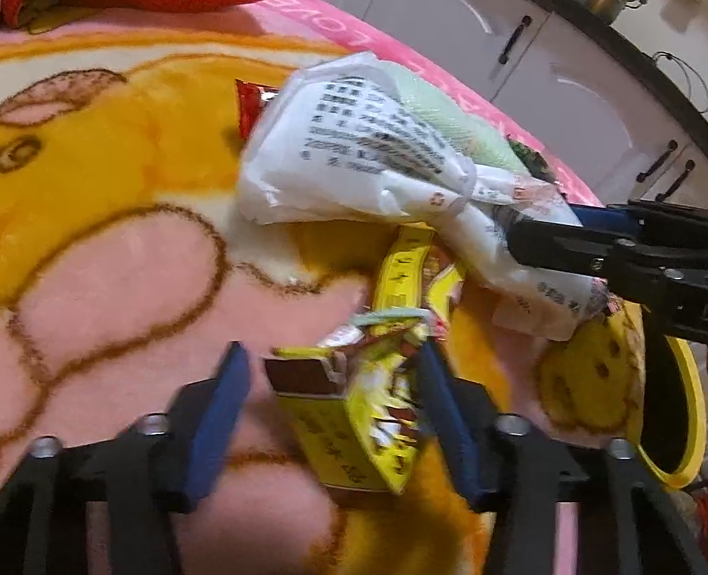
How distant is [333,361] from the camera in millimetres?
87

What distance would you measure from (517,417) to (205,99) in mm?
208

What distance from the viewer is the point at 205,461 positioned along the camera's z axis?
76 millimetres

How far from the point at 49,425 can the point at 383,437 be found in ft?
0.319

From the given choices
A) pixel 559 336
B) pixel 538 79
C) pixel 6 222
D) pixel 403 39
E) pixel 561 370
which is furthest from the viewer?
pixel 403 39

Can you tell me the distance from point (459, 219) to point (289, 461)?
109mm

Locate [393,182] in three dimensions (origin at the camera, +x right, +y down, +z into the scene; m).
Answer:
(0.015, -0.038, 0.136)

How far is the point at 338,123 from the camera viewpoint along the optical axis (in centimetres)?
12.6

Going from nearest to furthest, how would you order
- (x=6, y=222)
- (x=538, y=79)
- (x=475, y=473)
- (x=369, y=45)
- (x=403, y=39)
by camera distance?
(x=475, y=473), (x=6, y=222), (x=369, y=45), (x=538, y=79), (x=403, y=39)

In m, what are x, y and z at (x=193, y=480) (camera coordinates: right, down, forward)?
(-0.032, 0.041, 0.068)

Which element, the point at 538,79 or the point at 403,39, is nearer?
the point at 538,79

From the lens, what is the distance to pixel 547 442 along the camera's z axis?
74mm

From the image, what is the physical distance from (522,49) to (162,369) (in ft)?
2.795

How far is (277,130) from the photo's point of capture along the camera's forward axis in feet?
0.412

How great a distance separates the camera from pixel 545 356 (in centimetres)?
18.0

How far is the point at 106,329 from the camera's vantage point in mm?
106

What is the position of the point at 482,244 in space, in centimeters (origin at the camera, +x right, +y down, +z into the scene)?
(5.3, -1.7, 15.1)

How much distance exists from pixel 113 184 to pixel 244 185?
0.206 ft

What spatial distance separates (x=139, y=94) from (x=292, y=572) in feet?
0.747

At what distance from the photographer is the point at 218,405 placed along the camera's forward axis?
0.292ft

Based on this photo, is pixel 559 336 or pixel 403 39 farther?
pixel 403 39

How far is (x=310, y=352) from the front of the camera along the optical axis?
87 mm

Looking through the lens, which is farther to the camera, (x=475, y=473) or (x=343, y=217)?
(x=343, y=217)
